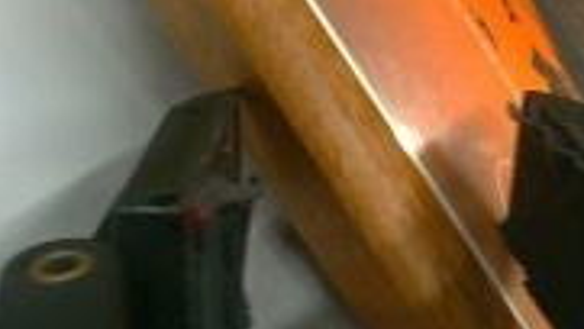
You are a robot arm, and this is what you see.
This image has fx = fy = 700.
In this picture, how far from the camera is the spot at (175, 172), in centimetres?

7.7 cm

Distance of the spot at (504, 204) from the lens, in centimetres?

10.3 cm

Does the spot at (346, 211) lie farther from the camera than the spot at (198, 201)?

yes

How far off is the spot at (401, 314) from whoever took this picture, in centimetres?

10.3 cm

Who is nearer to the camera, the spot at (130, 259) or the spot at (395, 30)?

the spot at (130, 259)

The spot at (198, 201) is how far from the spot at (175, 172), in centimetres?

0.7 cm

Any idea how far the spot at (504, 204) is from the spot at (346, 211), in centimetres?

2.3 cm

